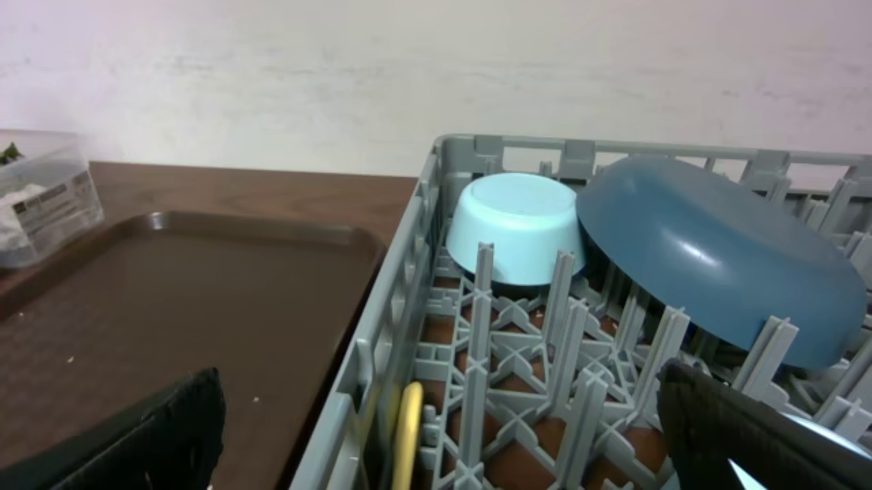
to reach the white bowl at pixel 515,215 do the jaws go right?
[1] No [2] Yes
2
What distance along the pointing axis separates the jaws from the white bowl at pixel 515,215?
[1] 23.4 centimeters [2] 12.7 centimeters
1
